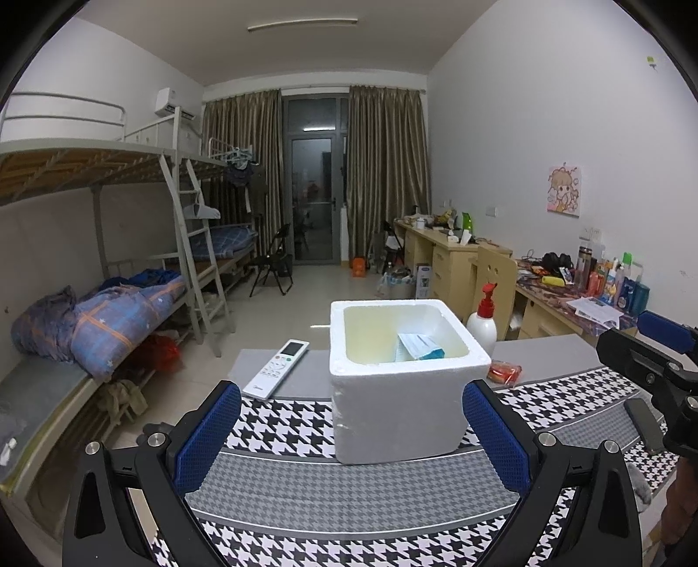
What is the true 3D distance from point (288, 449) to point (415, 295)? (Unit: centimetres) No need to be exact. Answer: The distance is about 252 centimetres.
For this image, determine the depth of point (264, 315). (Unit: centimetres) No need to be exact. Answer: It's 246 centimetres away.
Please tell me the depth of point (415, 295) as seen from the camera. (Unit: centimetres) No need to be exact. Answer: Depth: 272 centimetres.
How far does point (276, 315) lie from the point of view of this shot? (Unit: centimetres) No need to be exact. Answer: 246 centimetres from the camera.
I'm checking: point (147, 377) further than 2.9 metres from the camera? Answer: no
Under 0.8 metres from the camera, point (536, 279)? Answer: no
